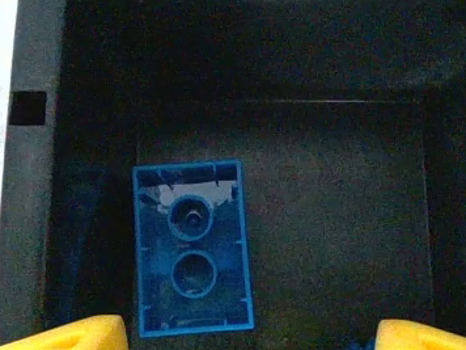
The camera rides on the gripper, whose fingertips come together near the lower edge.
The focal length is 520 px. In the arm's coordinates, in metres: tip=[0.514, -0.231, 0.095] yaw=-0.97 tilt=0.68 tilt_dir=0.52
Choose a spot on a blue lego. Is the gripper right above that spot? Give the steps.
Blue lego: pixel (193, 260)
Going straight down, the gripper lands at: (239, 321)
Gap right in the image ≈ -0.013 m
Gap up in the image ≈ 0.016 m
Image right, in the arm's axes = (cos(yaw), sin(yaw)) = (cos(-0.97), sin(-0.97)) = (0.565, -0.825)
Image up, in the arm's axes = (-sin(yaw), cos(yaw)) = (0.825, 0.565)
Move = gap right × image right + gap up × image up = -0.013 × (0.565, -0.825) + 0.016 × (0.825, 0.565) = (0.006, 0.020) m
Target = tip + move = (0.514, -0.231) + (0.006, 0.020) = (0.520, -0.211) m
Length of the move = √(0.006² + 0.020²) = 0.021 m
Lined up (within 0.02 m)? 0.021 ≥ 0.02, so no
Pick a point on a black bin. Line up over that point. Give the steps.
Black bin: pixel (414, 105)
Going straight down, the gripper lands at: (239, 321)
Gap right in the image ≈ 0.061 m
Gap up in the image ≈ 0.069 m
Image right, in the arm's axes = (cos(yaw), sin(yaw)) = (cos(-0.97), sin(-0.97)) = (0.565, -0.825)
Image up, in the arm's axes = (-sin(yaw), cos(yaw)) = (0.825, 0.565)
Move = gap right × image right + gap up × image up = 0.061 × (0.565, -0.825) + 0.069 × (0.825, 0.565) = (0.091, -0.011) m
Target = tip + move = (0.514, -0.231) + (0.091, -0.011) = (0.605, -0.242) m
Length of the move = √(0.091² + (-0.011)²) = 0.092 m
Lined up before the move (within 0.02 m)? 0.092 ≥ 0.02, so no
